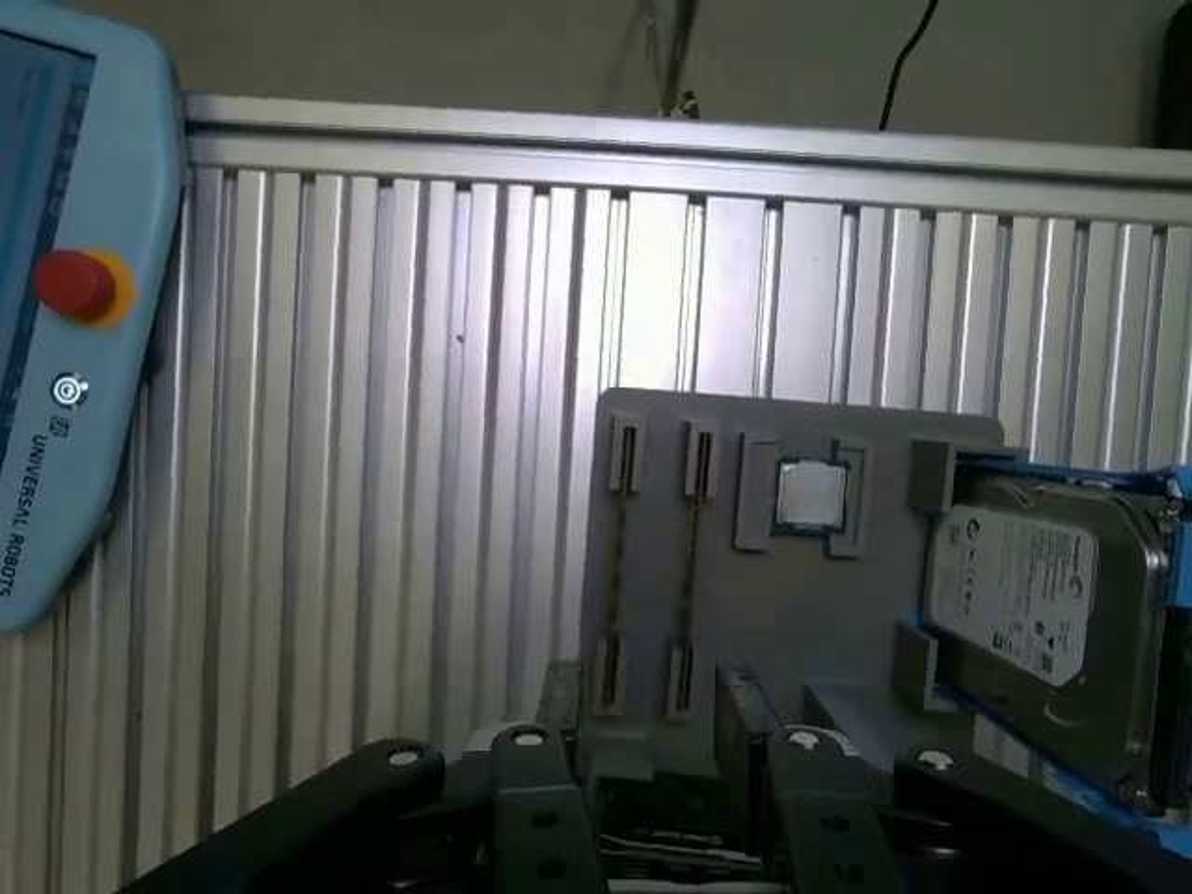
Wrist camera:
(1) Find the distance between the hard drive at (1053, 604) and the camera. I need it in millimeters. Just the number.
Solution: 269
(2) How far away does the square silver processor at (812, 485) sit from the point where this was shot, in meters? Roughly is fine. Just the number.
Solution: 0.36
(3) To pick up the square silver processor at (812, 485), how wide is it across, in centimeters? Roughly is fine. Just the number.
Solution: 3
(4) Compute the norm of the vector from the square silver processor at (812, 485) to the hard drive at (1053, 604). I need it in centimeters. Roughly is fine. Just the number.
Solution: 12
